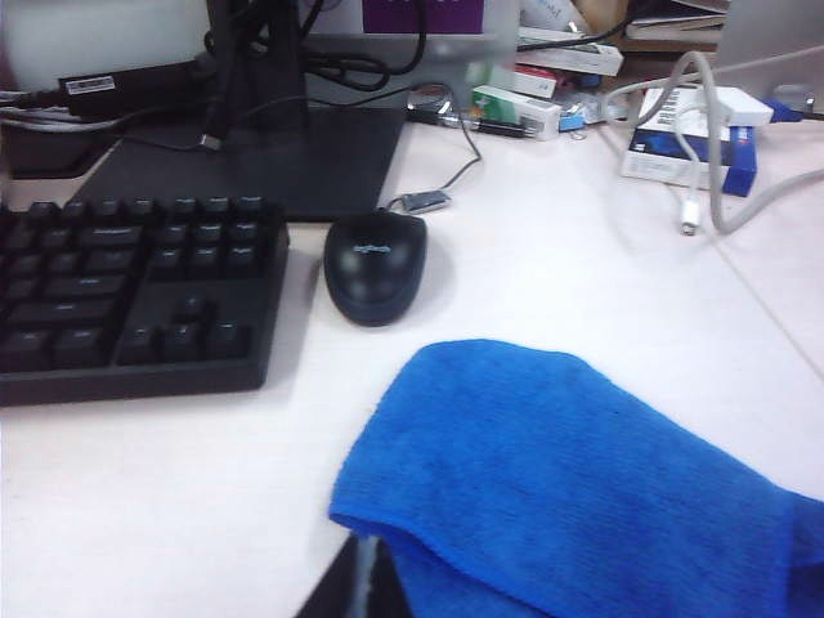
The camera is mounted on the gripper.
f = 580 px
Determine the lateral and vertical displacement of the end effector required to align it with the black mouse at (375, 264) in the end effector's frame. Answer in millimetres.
Left 19 millimetres, down 53 millimetres
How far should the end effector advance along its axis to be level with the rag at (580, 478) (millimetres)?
98 millimetres
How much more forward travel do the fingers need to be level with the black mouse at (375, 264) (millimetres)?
226 millimetres
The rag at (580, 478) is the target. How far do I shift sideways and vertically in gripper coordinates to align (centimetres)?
Right 6.7 centimetres, down 8.3 centimetres
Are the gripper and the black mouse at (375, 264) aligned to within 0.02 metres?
No
